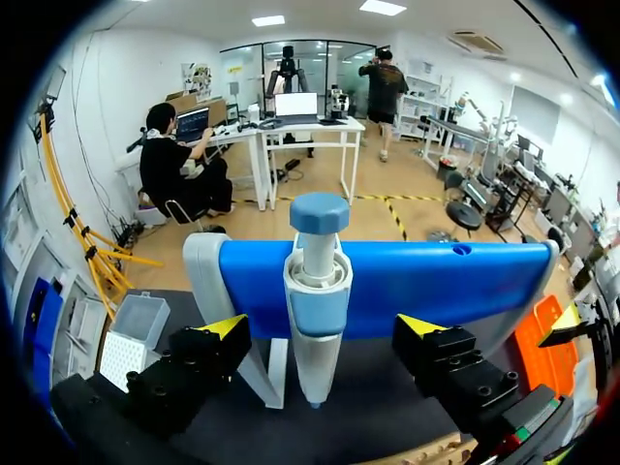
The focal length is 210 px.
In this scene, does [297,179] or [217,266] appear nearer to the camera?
[217,266]

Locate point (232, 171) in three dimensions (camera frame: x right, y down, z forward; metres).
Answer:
(-1.155, -0.939, 2.446)

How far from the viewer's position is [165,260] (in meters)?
1.394

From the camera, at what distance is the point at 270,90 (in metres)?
2.136

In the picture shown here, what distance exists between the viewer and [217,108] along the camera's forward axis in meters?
2.360

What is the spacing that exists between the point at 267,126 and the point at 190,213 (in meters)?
0.813

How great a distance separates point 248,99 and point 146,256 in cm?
468.7

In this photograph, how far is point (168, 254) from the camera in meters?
1.440

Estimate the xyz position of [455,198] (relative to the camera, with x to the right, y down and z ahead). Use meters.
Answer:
(1.674, -0.550, 2.099)

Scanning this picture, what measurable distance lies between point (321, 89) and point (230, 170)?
11.692ft

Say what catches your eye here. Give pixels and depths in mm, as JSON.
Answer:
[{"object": "blue-and-white pipette", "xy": [319, 292], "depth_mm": 65}]

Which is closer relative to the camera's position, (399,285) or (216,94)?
(399,285)

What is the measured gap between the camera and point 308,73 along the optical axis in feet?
12.514

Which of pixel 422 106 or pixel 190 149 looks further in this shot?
pixel 422 106

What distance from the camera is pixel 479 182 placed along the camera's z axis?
1854 mm

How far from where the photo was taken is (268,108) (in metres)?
4.430

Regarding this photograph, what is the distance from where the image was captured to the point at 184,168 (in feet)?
6.706

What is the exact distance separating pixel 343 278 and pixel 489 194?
8.405ft
